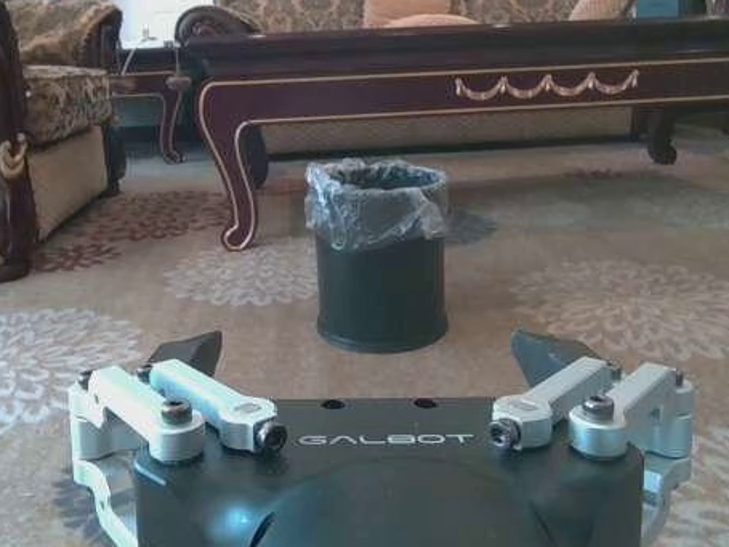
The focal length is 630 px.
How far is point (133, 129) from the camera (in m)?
3.50
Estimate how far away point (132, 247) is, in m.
1.63
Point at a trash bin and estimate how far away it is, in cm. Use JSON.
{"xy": [374, 215], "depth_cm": 94.4}
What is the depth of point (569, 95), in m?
1.55
